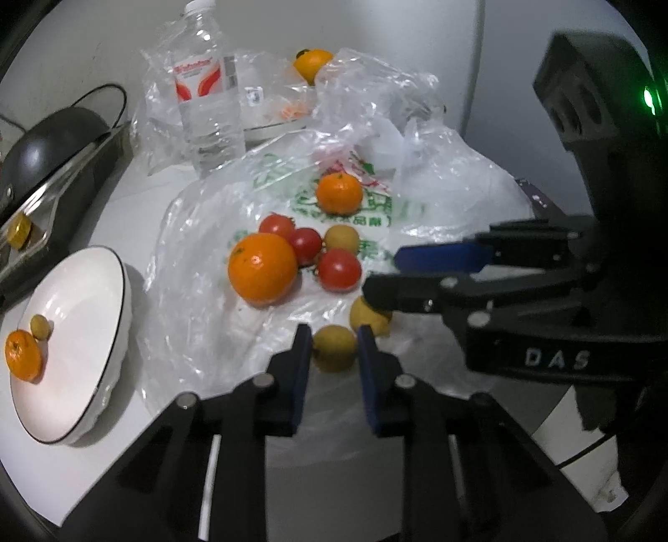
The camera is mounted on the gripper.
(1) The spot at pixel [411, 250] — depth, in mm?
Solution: 145
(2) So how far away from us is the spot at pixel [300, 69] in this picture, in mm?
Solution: 396
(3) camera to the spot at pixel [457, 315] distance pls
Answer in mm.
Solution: 80
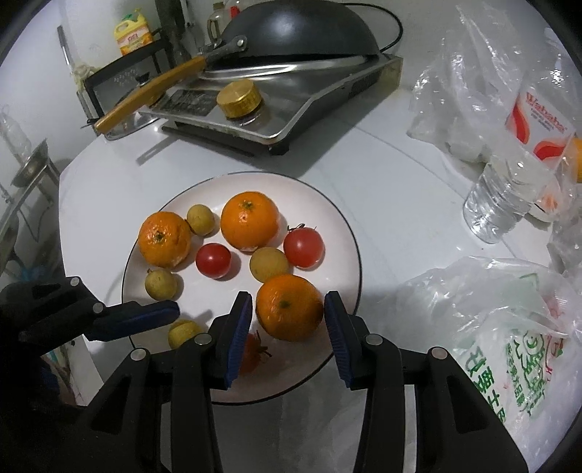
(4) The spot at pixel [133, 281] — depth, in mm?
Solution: 145
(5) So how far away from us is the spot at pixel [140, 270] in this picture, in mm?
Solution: 153
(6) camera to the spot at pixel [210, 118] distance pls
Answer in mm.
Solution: 198
